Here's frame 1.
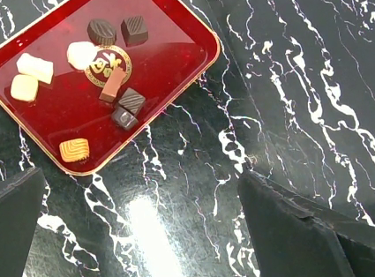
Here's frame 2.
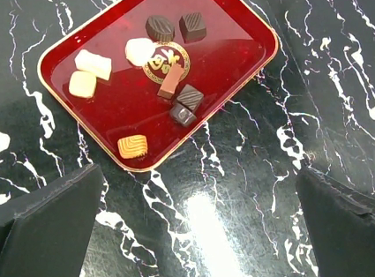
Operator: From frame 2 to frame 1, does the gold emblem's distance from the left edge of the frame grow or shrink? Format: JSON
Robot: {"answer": "shrink"}
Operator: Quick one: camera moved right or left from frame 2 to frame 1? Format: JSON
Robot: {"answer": "right"}
